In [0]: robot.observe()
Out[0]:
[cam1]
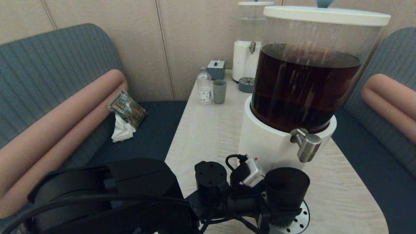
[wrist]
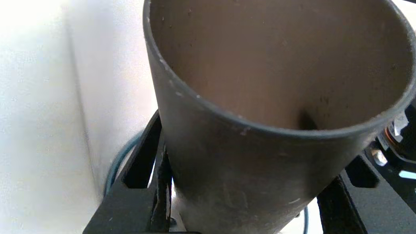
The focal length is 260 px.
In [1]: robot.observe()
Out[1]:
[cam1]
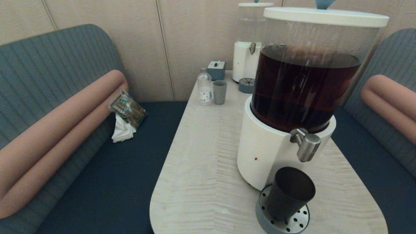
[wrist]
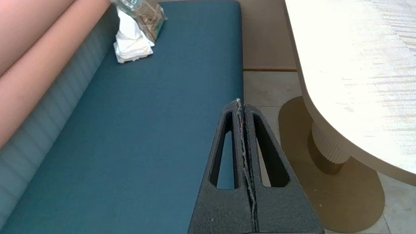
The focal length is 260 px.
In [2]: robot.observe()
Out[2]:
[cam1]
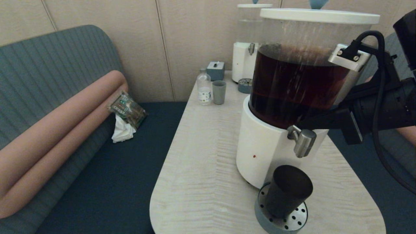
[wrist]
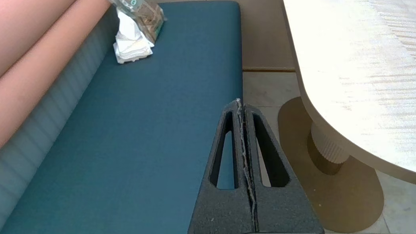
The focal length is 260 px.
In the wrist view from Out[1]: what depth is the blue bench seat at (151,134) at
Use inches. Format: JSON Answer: {"result_in": 30.3}
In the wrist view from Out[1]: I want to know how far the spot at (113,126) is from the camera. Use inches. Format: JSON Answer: {"result_in": 31.7}
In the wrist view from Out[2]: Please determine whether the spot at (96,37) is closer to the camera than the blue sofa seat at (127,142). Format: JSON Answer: {"result": false}
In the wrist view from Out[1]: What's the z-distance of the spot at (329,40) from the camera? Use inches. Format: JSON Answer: {"result_in": 18.5}
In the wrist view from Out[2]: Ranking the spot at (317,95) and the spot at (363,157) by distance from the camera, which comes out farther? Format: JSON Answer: {"result": "spot at (317,95)"}
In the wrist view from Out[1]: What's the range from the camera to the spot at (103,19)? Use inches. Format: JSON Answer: {"result_in": 41.7}
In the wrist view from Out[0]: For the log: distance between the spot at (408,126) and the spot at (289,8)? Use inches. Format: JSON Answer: {"result_in": 11.4}
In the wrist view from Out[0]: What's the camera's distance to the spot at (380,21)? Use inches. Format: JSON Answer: {"result_in": 4.0}
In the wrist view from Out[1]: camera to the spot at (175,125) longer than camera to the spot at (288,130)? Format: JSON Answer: {"result": false}
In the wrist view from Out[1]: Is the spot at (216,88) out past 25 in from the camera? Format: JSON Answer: {"result": true}
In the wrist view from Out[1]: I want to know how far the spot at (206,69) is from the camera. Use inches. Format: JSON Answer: {"result_in": 38.2}
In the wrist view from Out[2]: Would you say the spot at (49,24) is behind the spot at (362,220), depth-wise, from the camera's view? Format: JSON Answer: {"result": false}
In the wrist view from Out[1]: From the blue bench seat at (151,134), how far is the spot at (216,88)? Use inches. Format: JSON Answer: {"result_in": 10.8}
